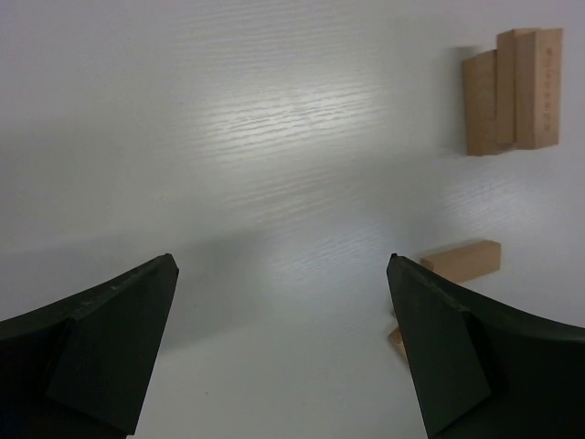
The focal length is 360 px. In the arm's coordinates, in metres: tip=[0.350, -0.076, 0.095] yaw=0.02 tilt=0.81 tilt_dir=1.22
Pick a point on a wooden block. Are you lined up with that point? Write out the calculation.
Wooden block: pixel (539, 49)
Where the gripper would land, going straight down: (236, 232)
Offset right in the image ≈ 0.186 m
Offset up in the image ≈ 0.114 m
Image right, in the arm's axes = (cos(yaw), sin(yaw)) = (cos(0.02), sin(0.02)) = (1.000, 0.020)
Image up, in the arm's axes = (-sin(yaw), cos(yaw)) = (-0.020, 1.000)
Move = offset right · image right + offset up · image up = 0.186 · (1.000, 0.020) + 0.114 · (-0.020, 1.000) = (0.184, 0.118) m
New position = tip + move = (0.350, -0.076) + (0.184, 0.118) = (0.534, 0.042) m
Distance to move = √(0.184² + 0.118²) = 0.219 m
Lined up (within 0.02 m)? 0.219 ≥ 0.02, so no
